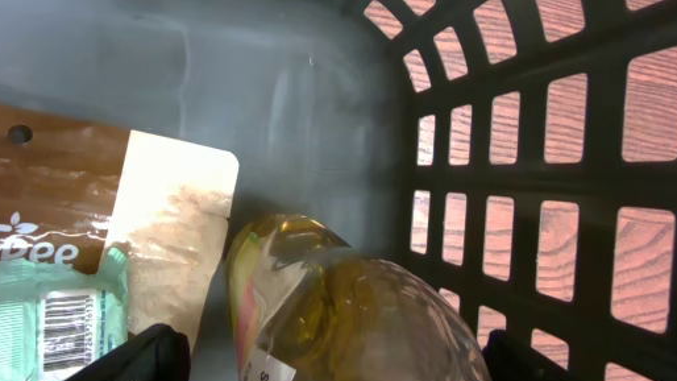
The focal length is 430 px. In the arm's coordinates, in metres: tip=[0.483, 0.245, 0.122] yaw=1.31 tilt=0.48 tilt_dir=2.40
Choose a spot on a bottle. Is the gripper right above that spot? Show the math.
Bottle: at (361, 360)
Going straight down, the gripper lands at: (324, 347)
Offset right in the image ~ 0.000 m
Offset up in the image ~ 0.008 m, after correcting for the viewing angle (in raw pixels, the point is below the landing spot)
Image right, in the arm's axes = (cos(yaw), sin(yaw)) = (cos(1.31), sin(1.31)) = (0.258, 0.966)
Image up, in the arm's axes = (-sin(yaw), cos(yaw)) = (-0.966, 0.258)
Move = offset right * image right + offset up * image up = 0.000 * (0.258, 0.966) + 0.008 * (-0.966, 0.258) = (-0.008, 0.002) m
New position = tip + move = (0.483, 0.245) + (-0.008, 0.002) = (0.475, 0.247) m
Length of the move = sqrt((-0.008)**2 + 0.002**2) = 0.008 m
Lined up (within 0.02 m)? 0.008 < 0.02, so yes
